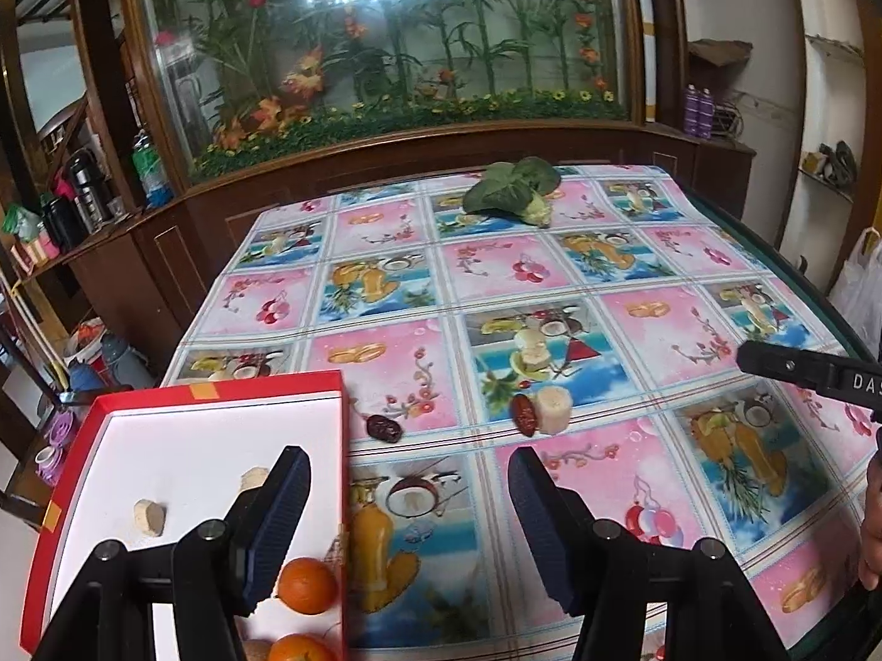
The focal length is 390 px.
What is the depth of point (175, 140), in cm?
109.0
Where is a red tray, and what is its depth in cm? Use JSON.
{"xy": [262, 389], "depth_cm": 29.5}
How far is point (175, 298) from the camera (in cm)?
135.2
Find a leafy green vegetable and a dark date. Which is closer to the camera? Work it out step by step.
Leafy green vegetable: pixel (511, 188), depth ~ 47.3 cm
Dark date: pixel (383, 427), depth ~ 26.3 cm
Comparison: 26.3 < 47.3
Answer: dark date
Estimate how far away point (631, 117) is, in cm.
112.2
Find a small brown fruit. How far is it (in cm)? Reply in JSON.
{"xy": [253, 655], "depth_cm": 14.3}
